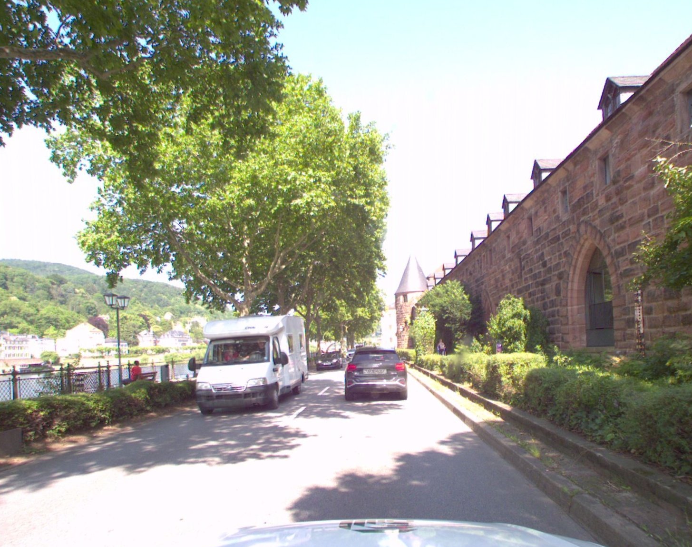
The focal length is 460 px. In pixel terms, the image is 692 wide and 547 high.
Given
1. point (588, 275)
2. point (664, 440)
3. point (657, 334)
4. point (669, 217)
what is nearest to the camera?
point (664, 440)

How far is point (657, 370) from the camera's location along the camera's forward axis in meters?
12.2

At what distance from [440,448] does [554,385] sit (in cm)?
189

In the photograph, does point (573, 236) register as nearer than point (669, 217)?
No

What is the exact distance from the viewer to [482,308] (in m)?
35.6

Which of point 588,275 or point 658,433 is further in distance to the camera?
point 588,275

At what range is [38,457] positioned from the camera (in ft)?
24.9

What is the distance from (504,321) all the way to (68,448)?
62.7 feet

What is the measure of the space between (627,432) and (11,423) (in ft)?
29.3

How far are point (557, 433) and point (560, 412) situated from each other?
451 millimetres

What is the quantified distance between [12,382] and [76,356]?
4.18m

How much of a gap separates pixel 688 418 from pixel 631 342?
46.5 feet

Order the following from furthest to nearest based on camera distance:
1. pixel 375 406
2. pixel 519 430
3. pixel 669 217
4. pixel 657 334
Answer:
pixel 657 334 → pixel 375 406 → pixel 669 217 → pixel 519 430

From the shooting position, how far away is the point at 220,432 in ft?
28.3

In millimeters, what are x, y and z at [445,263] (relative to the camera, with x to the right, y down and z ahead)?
(13142, -1136, 60566)

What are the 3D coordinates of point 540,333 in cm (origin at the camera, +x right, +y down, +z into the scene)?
(930, 282, 2140)

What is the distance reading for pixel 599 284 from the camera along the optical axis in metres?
20.3

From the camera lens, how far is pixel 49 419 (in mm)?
8467

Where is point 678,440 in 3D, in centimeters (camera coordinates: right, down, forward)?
(265, 131, 339)

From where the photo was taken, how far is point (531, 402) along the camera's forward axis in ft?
22.7

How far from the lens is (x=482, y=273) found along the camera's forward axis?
3607 cm

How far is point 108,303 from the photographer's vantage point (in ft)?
57.7
